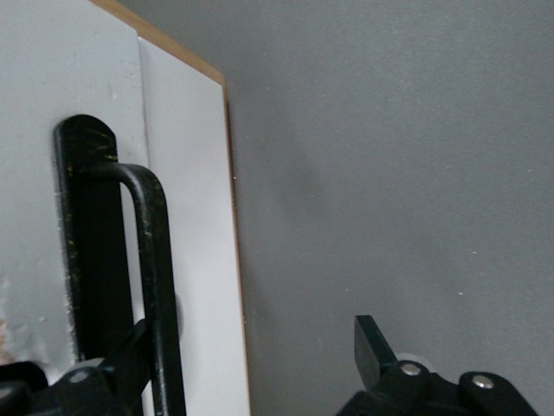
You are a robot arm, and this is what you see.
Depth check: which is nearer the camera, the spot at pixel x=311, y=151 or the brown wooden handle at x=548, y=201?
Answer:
not found
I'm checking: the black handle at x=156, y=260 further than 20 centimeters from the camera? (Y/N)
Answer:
N
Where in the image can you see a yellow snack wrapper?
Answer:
not in view
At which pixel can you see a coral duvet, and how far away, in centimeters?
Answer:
not visible
